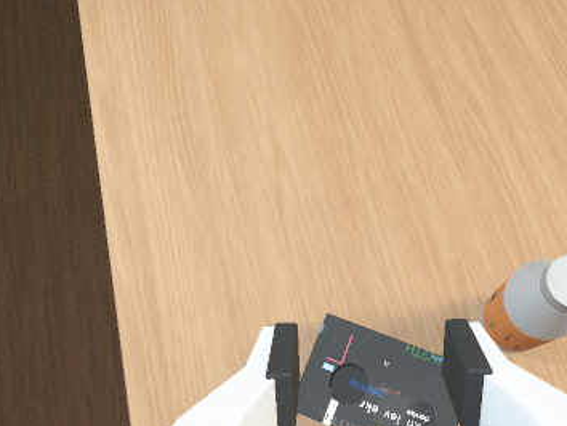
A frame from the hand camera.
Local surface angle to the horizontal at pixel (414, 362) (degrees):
0°
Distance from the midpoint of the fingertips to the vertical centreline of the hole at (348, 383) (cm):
1.9 cm
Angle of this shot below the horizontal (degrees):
67°
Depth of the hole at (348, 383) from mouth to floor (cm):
1.9 cm
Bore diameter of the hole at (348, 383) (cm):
2.9 cm
